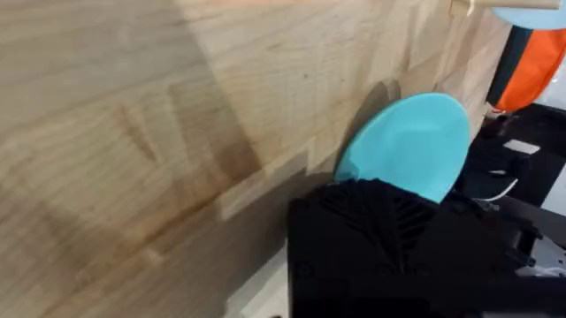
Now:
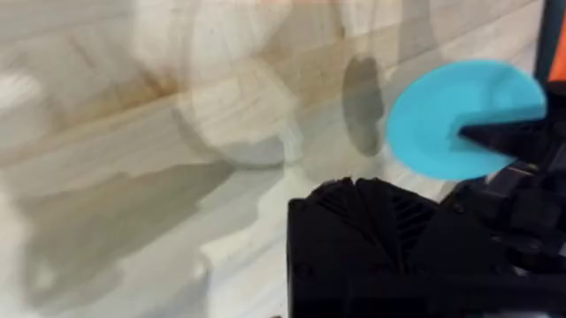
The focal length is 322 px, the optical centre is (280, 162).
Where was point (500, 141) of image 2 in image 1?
moved
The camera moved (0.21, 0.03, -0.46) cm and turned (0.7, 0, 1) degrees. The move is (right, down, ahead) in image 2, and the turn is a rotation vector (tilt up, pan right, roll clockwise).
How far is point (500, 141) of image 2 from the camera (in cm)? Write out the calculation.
In image 1: it moved, so can't triangulate
Depth ≈ 21.5 cm
